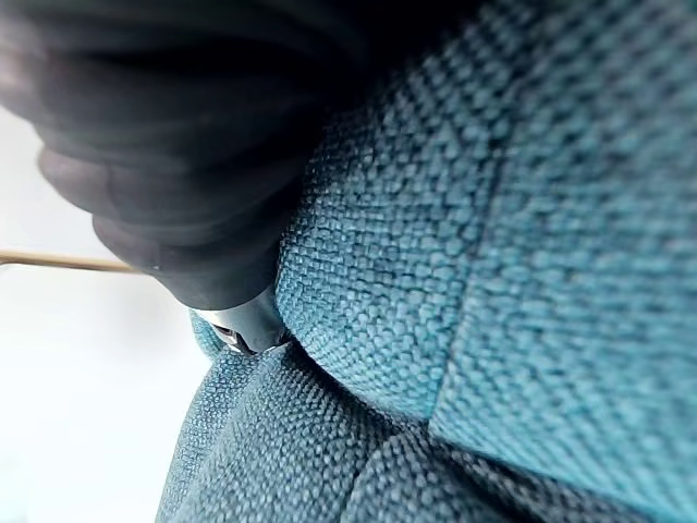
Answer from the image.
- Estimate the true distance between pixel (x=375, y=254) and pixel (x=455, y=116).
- 1.7 cm
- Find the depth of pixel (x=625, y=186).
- 2.4 cm
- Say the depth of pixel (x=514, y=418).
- 3.0 cm
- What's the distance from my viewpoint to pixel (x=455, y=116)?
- 3.2 cm
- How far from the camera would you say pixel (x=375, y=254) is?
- 4.0 cm
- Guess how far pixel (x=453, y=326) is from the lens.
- 3.4 cm
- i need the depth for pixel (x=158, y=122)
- 3.7 cm
